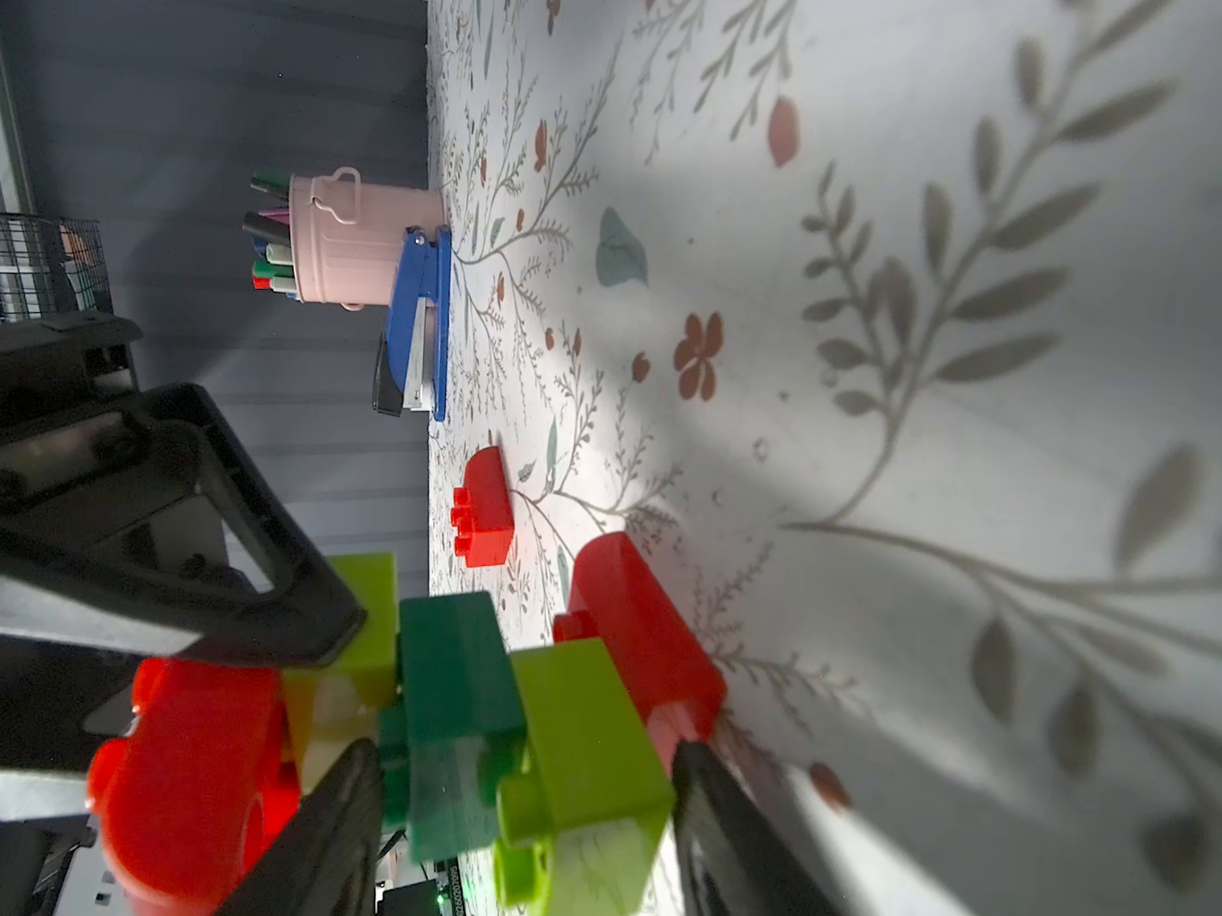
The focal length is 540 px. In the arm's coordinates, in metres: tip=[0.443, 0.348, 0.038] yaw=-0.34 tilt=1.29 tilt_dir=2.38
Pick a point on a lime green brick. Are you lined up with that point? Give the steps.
Lime green brick: pixel (584, 809)
Where the gripper would land if it went straight down: (540, 772)
Gap right in the picture: about 0.017 m
Gap up in the picture: about 0.005 m, after correcting for the viewing angle (in raw pixels, the point is below the landing spot)
Picture right, in the arm's axes = (cos(yaw), sin(yaw)) = (cos(-0.34), sin(-0.34)) = (0.943, -0.333)
Picture up, in the arm's axes = (-sin(yaw), cos(yaw)) = (0.333, 0.943)
Move = gap right * picture right + gap up * picture up = 0.017 * (0.943, -0.333) + 0.005 * (0.333, 0.943) = (0.018, -0.001) m
New position = tip + move = (0.443, 0.348) + (0.018, -0.001) = (0.461, 0.347) m
Distance to move = sqrt(0.018^2 + (-0.001)^2) = 0.018 m
Lined up (within 0.02 m)? 0.018 < 0.02, so yes
